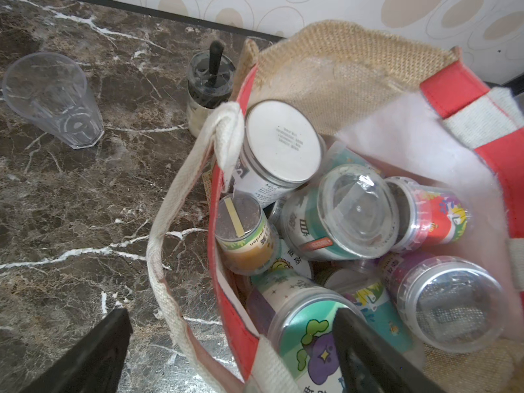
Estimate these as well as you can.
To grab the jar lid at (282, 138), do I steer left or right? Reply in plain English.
Right!
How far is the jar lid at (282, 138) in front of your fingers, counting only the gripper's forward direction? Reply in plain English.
Approx. 5.7 inches.
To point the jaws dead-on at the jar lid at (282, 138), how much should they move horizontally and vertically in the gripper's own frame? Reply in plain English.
Shift 1.9 inches right and 1.6 inches up.
